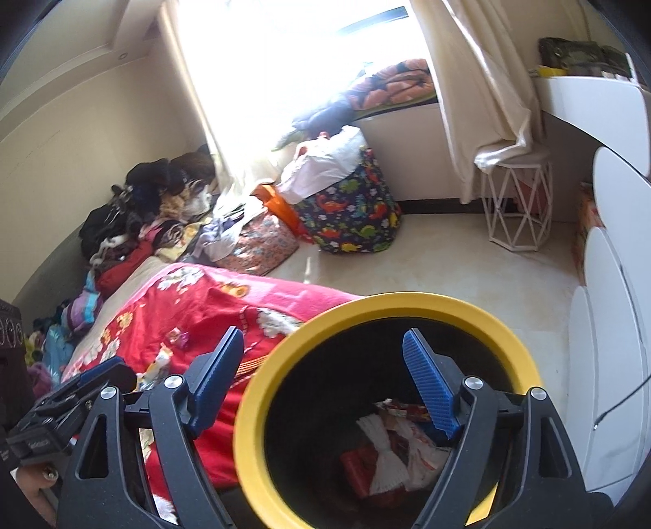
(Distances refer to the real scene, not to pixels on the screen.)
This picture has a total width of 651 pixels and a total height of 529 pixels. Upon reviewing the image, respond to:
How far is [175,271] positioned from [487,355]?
34.95 inches

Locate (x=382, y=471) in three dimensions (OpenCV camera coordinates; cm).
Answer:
(8.3, 29.1, 26.1)

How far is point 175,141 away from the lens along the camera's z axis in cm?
215.6

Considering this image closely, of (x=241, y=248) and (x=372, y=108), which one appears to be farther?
(x=241, y=248)

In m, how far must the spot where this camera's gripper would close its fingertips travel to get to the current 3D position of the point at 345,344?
0.158

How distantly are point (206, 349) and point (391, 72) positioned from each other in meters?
1.406

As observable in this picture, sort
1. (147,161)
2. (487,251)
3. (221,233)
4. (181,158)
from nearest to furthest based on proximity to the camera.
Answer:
(487,251)
(221,233)
(181,158)
(147,161)

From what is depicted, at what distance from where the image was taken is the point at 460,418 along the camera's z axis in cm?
6.1

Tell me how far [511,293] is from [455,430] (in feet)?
3.145

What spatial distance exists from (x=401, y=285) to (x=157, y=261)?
4.549 feet

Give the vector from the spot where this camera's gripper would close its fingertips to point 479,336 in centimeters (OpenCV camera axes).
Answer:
(15.1, 3.1, 7.4)

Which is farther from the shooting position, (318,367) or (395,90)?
(395,90)

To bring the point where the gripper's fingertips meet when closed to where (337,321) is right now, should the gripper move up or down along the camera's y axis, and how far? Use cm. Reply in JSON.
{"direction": "down", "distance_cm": 2.3}

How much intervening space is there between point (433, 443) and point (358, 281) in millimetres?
935

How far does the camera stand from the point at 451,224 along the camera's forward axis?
1233 mm

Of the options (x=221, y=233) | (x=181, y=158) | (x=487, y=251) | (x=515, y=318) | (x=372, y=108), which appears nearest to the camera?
(x=515, y=318)

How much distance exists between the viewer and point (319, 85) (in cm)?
142.7

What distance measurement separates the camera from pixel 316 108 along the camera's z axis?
4.337 feet

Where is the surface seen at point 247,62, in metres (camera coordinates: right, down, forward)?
(-0.645, -1.743, 1.507)

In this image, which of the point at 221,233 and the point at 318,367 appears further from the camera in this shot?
the point at 221,233

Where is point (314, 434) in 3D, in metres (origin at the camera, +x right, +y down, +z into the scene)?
(-0.013, 0.228, 0.285)

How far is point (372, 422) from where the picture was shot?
33.0 cm

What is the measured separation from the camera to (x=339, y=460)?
315 mm

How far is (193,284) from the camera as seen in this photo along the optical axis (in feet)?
1.819

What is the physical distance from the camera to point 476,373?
0.210 m

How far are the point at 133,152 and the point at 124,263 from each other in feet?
4.602

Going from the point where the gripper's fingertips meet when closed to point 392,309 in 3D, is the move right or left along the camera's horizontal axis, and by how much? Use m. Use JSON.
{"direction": "right", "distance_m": 0.073}
